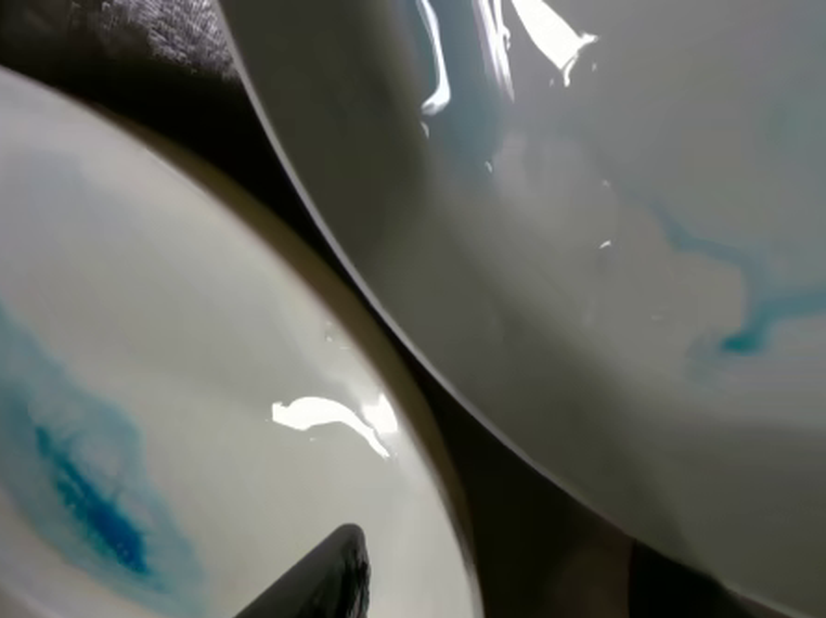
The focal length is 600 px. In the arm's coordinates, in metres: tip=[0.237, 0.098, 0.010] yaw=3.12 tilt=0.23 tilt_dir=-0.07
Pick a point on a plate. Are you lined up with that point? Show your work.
Plate: pixel (743, 221)
Spot straight below the gripper: (522, 473)
Gap right in the picture ≈ 0.032 m
Gap up in the picture ≈ 0.050 m
Picture right, in the arm's axes = (cos(yaw), sin(yaw)) = (cos(3.12), sin(3.12)) = (-1.000, 0.022)
Picture up, in the arm's axes = (-sin(yaw), cos(yaw)) = (-0.022, -1.000)
Move = gap right × picture right + gap up × picture up = 0.032 × (-1.000, 0.022) + 0.050 × (-0.022, -1.000) = (-0.033, -0.049) m
Target = tip + move = (0.237, 0.098) + (-0.033, -0.049) = (0.204, 0.049) m
Length of the move = √((-0.033)² + (-0.049)²) = 0.059 m
Lined up (within 0.02 m)? 0.059 ≥ 0.02, so no
